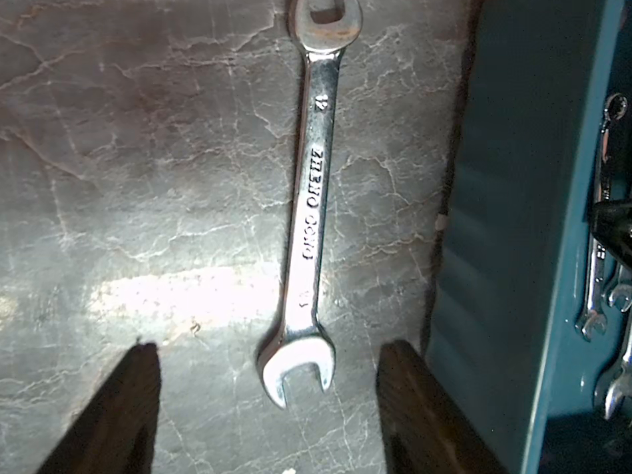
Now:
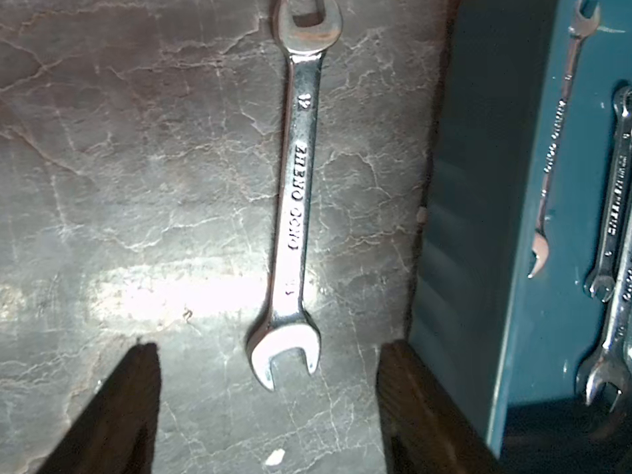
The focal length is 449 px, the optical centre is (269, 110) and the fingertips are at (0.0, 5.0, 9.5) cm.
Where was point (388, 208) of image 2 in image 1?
[406, 215]
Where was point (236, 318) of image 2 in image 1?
[247, 331]
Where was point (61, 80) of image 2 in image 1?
[63, 78]
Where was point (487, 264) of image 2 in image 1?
[516, 273]
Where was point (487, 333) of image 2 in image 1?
[515, 347]
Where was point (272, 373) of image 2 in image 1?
[284, 389]
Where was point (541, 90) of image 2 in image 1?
[586, 88]
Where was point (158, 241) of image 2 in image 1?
[164, 250]
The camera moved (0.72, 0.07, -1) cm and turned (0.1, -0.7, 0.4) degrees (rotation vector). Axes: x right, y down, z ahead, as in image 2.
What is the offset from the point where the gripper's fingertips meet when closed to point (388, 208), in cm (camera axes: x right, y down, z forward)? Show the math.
In image 1: (406, 215)
Lens distortion: small
With the camera's turn undone = (406, 215) rotated by (-0.1, 0.7, -0.4) degrees = (413, 215)
Parallax in x = 413 - 388 = 25 px
Pixels from centre = 413 - 269 = 144 px
Depth = (focal length * move right - pixels from centre * move ahead) / parallax = (449 * 0.72 - 144 * (-1)) / 25 = (323.28 - (-144)) / 25 = 467.28 / 25 = 18.7 cm
Right of the camera: about 5.0 cm
Down from the camera: about 3.8 cm
From the fingertips = (right, down, depth) - fingertips = (5.0, 3.8, 18.7) - (0.0, 5.0, 9.5) = (5.0, -1.2, 9.2) cm
Between the fingers? no
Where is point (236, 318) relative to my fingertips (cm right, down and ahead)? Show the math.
In image 1: (247, 331)
Lens distortion: small
With the camera's turn undone = (247, 331) rotated by (-0.1, 0.7, -0.4) degrees = (254, 332)
Parallax in x = 254 - 236 = 18 px
Pixels from centre = 254 - 269 = -15 px
Depth = (focal length * move right - pixels from centre * move ahead) / parallax = (449 * 0.72 - (-15) * (-1)) / 18 = (323.28 - 15) / 18 = 308.28 / 18 = 17.1 cm
Right of the camera: about -1.2 cm
Down from the camera: about 7.4 cm
From the fingertips = (right, down, depth) - fingertips = (-1.2, 7.4, 17.1) - (0.0, 5.0, 9.5) = (-1.2, 2.4, 7.6) cm
Between the fingers? no
